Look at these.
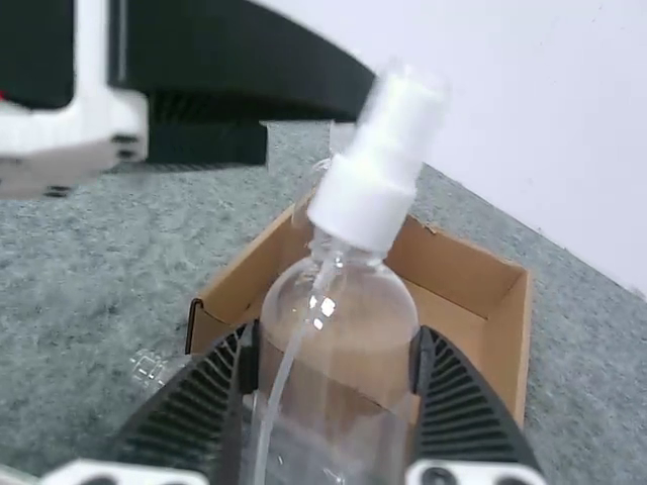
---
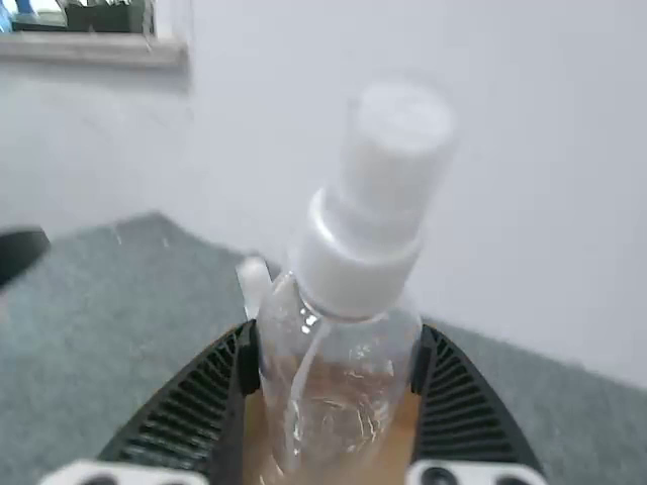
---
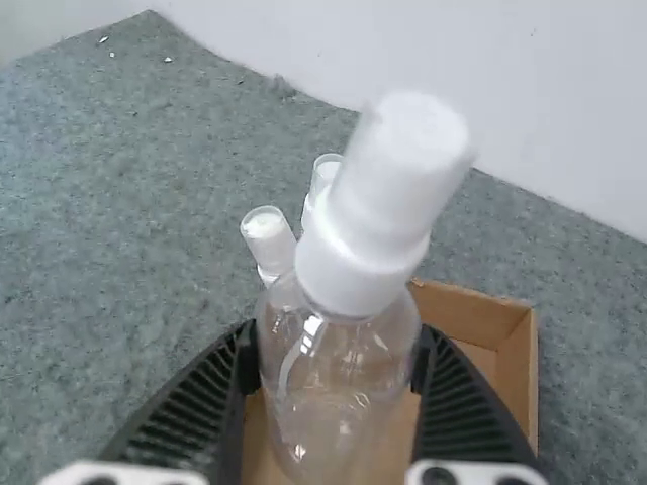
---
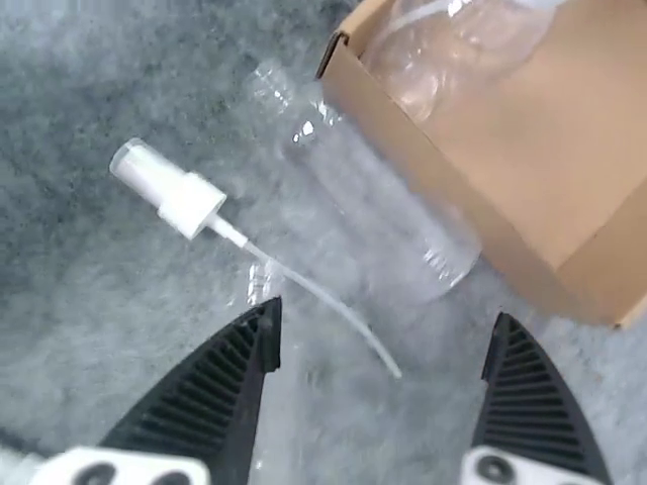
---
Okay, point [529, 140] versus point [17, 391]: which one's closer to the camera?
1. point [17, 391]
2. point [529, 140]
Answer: 1
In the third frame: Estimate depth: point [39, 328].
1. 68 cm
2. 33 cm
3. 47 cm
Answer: 2
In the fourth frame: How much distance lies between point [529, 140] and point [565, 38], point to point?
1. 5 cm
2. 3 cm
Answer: 1
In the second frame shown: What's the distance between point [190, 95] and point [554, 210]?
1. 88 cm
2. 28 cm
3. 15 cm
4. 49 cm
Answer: 4
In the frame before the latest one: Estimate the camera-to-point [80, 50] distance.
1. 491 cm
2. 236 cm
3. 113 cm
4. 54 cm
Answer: 4
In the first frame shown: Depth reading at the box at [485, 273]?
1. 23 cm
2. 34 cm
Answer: 2
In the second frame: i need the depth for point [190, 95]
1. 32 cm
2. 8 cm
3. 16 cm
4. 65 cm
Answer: 4
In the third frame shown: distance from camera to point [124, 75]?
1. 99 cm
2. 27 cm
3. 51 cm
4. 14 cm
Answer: 3
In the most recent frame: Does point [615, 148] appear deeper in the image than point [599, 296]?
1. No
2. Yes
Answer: 2
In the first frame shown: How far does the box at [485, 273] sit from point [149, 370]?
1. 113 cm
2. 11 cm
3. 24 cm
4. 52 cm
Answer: 3
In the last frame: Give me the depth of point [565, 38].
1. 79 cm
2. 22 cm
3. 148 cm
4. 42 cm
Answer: 2
